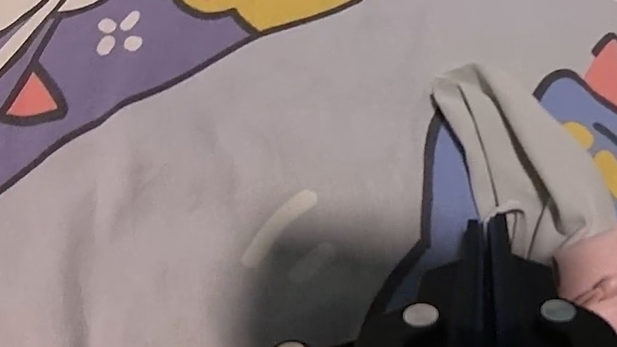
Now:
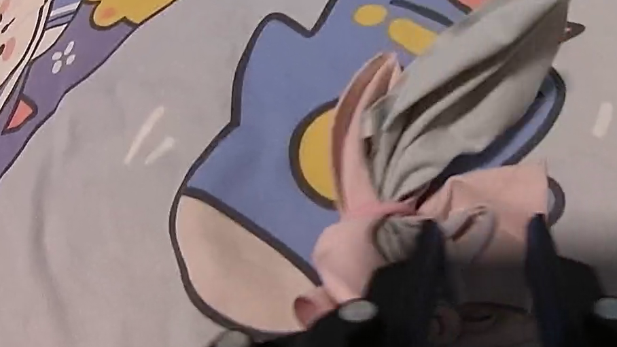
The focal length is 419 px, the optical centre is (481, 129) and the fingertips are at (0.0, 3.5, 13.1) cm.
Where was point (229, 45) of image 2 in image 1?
[408, 124]
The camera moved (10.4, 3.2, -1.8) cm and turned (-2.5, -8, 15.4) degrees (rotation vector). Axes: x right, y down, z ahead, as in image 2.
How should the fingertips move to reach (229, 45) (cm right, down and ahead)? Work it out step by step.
Same point in image 1: (408, 124)
Lens distortion: too large to triangulate
Estimated depth ≈ 15.3 cm
Right of the camera ≈ -10.8 cm
Down from the camera ≈ -3.6 cm
Offset = (right, down, depth) - fingertips = (-10.8, -3.6, 15.3) - (0.0, 3.5, 13.1) = (-10.8, -7.1, 2.2) cm
Between the fingers? no
